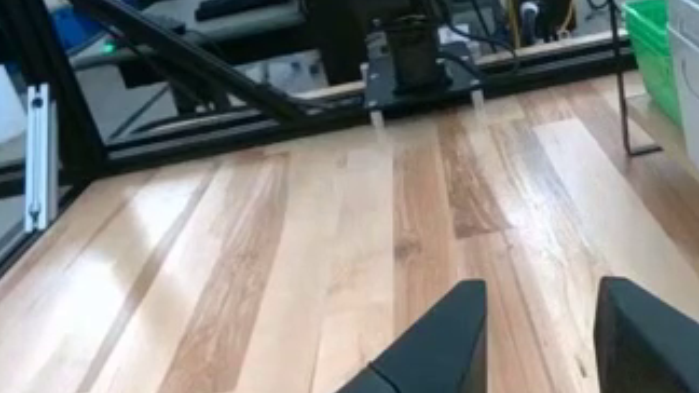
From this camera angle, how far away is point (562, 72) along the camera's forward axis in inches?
28.45

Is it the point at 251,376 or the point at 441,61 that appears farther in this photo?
the point at 441,61

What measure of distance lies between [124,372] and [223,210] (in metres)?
0.205

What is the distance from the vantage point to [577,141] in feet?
1.852

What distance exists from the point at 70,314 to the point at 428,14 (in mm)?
412

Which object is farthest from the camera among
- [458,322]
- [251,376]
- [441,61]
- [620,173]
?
[441,61]

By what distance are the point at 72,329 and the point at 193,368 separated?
0.128m

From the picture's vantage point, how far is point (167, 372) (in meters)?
0.439

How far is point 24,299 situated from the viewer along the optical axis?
1.917 feet

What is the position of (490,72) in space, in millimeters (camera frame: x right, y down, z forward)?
(162, -142, 784)

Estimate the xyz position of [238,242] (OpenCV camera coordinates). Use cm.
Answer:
(-8.3, 3.6, 56.7)

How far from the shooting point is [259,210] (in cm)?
61.2

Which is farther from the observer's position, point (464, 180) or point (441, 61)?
point (441, 61)

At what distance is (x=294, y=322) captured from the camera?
443 mm

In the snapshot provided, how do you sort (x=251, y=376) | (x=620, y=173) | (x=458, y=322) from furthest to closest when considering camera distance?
(x=620, y=173), (x=251, y=376), (x=458, y=322)

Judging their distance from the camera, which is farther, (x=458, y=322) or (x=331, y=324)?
(x=331, y=324)

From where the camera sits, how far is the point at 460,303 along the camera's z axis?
9.2cm

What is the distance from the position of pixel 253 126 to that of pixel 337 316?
40.2cm

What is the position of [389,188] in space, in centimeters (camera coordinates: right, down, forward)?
(3.5, -0.6, 58.1)

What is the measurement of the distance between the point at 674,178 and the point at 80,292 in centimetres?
44.7

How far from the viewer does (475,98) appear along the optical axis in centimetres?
71.5

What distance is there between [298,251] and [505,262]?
0.549ft

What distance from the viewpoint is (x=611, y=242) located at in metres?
0.404
